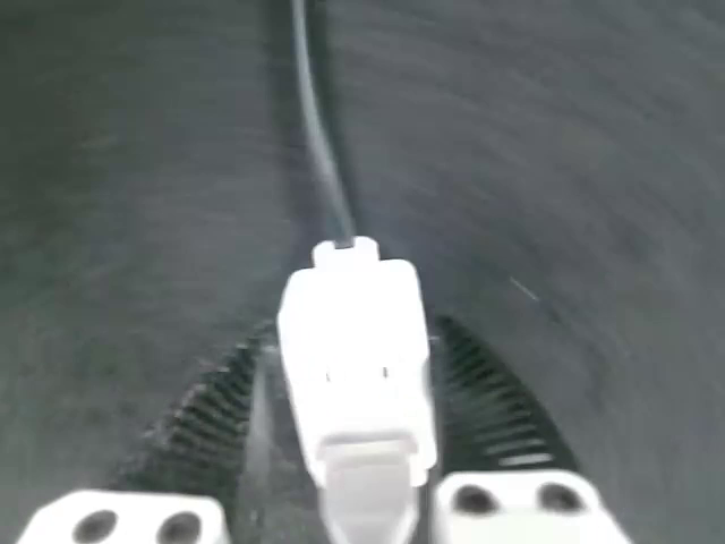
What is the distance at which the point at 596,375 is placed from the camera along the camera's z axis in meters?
0.143

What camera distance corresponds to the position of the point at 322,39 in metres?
0.103

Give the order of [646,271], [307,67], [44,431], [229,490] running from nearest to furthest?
[229,490]
[307,67]
[646,271]
[44,431]

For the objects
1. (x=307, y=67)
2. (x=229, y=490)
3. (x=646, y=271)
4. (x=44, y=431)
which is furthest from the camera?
(x=44, y=431)

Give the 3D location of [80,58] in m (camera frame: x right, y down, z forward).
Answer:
(-0.056, -0.042, 0.105)

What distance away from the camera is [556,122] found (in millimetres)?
111

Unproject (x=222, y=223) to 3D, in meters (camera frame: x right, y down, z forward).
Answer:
(-0.032, -0.009, 0.122)

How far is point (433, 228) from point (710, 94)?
2.51 inches

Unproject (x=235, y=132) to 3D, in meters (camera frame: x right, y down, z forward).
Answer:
(-0.026, -0.029, 0.112)

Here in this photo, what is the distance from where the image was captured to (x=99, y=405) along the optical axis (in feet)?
0.483

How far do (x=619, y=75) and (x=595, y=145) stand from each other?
0.015 m

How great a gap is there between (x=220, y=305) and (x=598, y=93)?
10.0 centimetres

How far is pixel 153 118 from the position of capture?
0.362 feet

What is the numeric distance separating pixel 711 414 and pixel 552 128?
0.103m

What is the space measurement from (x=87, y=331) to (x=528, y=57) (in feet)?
0.409

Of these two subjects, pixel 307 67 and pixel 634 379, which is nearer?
pixel 307 67

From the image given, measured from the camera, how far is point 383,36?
0.103 metres

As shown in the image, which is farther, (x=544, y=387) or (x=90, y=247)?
(x=544, y=387)

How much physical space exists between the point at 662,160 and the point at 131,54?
0.377ft

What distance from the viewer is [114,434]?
0.152 m

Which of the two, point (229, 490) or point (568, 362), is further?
point (568, 362)

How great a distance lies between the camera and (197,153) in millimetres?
114

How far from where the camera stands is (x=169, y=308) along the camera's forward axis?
0.434 ft
